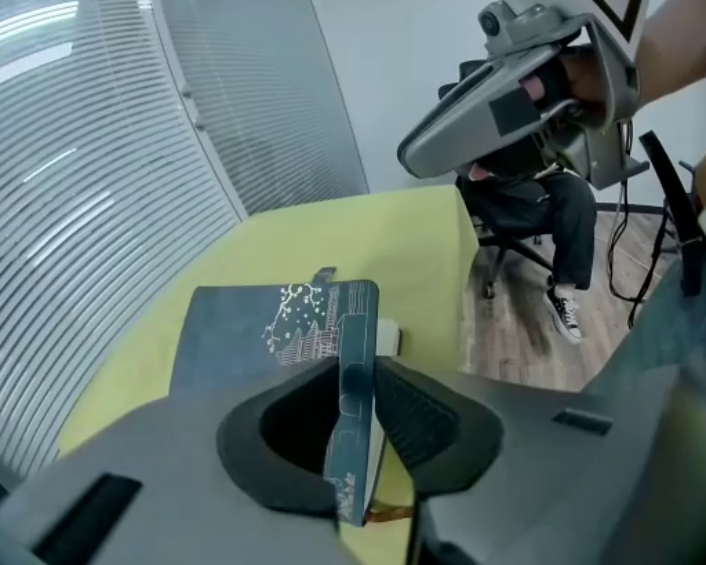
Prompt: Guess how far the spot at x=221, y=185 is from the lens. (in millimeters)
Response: 515 millimeters

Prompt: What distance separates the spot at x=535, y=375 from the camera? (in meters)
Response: 0.678 meters

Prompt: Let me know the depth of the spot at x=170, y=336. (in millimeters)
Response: 269 millimeters

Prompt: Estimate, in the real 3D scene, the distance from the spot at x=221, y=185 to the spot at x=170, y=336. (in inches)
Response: 18.1 inches

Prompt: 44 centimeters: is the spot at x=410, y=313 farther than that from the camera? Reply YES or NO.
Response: NO

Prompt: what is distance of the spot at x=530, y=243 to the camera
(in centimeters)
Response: 114.5 centimeters

